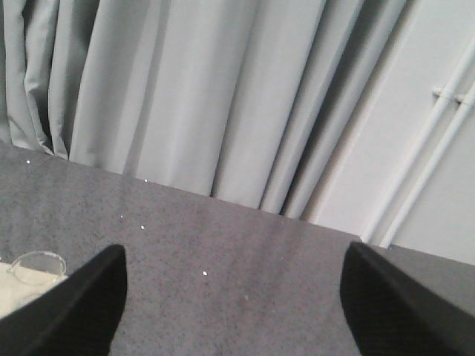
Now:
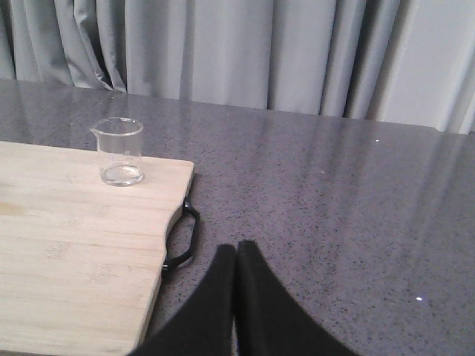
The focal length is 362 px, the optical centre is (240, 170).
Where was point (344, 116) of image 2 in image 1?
[281, 211]
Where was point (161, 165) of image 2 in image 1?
hidden
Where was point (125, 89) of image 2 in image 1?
[66, 156]
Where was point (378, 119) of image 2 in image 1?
[311, 221]
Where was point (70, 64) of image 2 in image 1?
[11, 122]
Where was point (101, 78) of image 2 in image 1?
[42, 143]
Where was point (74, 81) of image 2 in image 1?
[13, 139]
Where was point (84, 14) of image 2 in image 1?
[36, 83]
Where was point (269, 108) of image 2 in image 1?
[211, 195]
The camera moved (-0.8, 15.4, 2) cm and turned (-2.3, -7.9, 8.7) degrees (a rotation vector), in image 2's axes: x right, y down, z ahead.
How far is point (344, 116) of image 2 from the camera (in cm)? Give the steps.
Same point in image 1: (281, 211)
Lens distortion: small
Corrected for the turn = (281, 211) rotated by (2.3, 7.9, -8.7) degrees = (337, 187)
Disparity in y = 187 - 116 = 71 px
Pixels from centre = 187 - 170 = 17 px
Depth = (focal length · move down - pixels from centre · move ahead) / disparity = (362 · 15.4 - 17 · 2) / 71 = (5574.8 - 34) / 71 = 5540.8 / 71 = 78.0 cm
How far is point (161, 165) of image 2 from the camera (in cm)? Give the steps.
Same point in image 1: hidden, so can't triangulate
Depth by eye ≈ 44.2 cm
